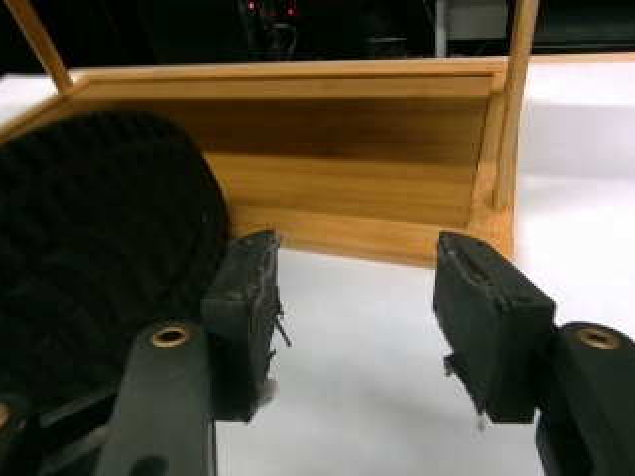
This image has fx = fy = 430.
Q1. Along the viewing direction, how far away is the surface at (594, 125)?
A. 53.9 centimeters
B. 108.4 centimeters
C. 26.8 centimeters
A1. C.

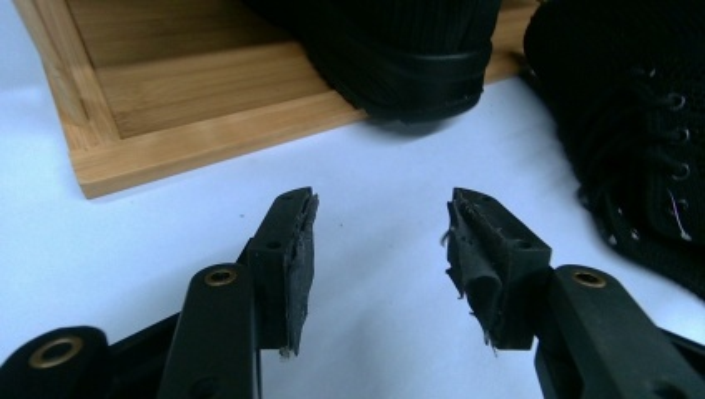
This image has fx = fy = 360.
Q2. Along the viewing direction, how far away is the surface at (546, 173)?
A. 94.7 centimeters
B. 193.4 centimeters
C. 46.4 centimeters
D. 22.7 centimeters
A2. D.

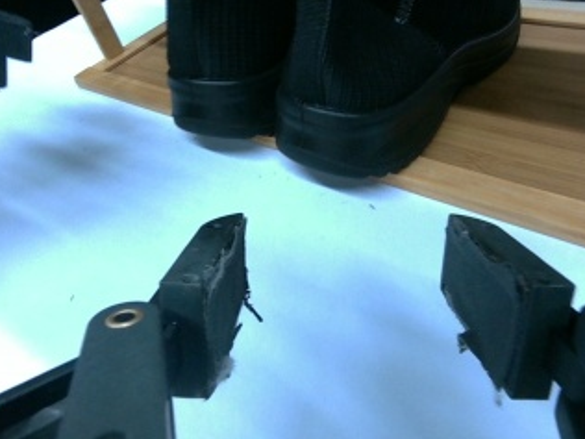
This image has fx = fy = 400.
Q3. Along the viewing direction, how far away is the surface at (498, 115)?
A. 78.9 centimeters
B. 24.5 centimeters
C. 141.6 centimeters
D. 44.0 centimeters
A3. B.

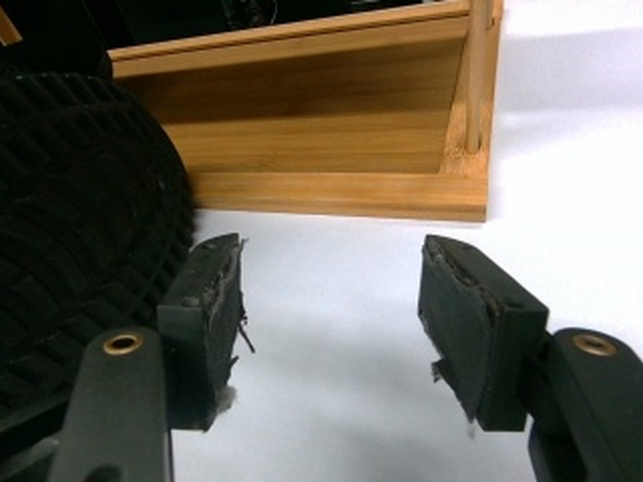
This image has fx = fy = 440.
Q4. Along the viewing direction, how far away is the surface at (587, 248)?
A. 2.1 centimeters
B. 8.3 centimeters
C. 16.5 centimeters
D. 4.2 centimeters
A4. C.

